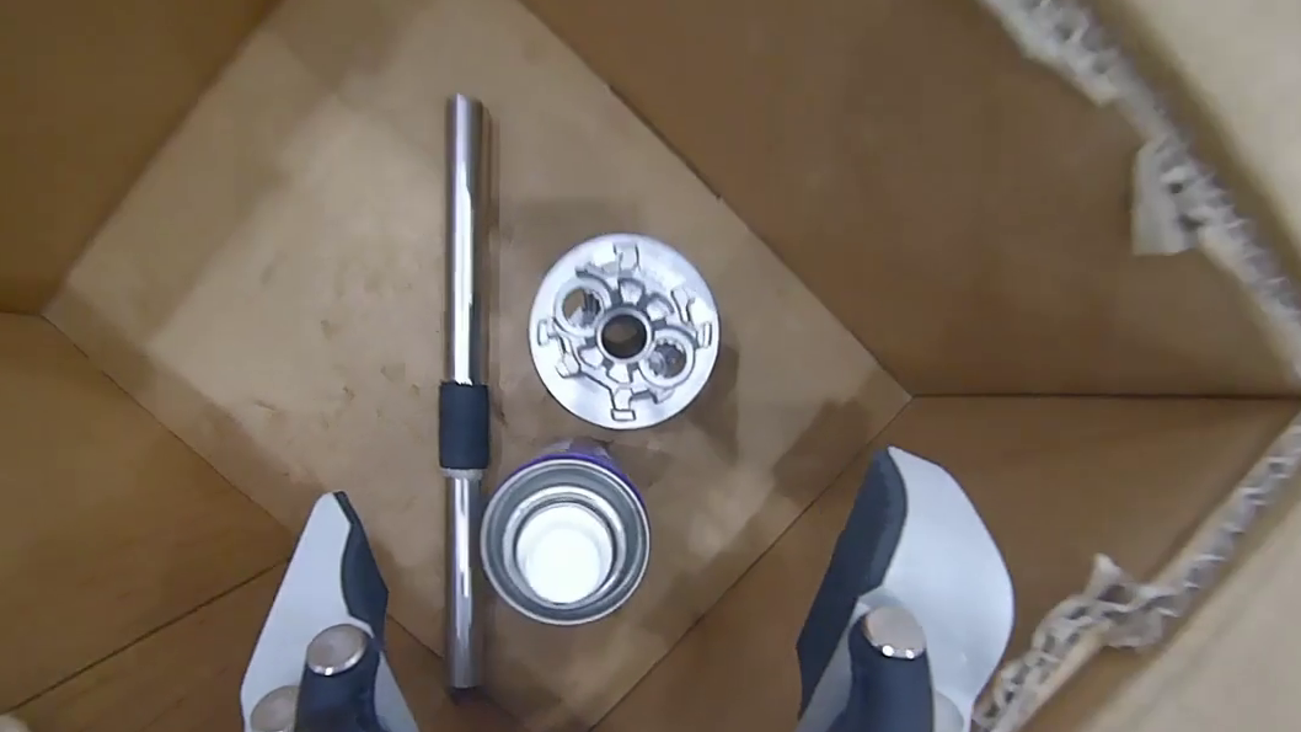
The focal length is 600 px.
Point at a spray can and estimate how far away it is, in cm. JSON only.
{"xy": [567, 537], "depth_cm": 18.7}
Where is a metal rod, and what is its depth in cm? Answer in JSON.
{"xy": [464, 122], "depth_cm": 21.5}
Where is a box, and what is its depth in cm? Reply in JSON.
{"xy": [1005, 212], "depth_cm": 12.2}
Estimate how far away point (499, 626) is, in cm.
25.3
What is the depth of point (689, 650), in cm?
24.3
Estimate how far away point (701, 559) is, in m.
0.252
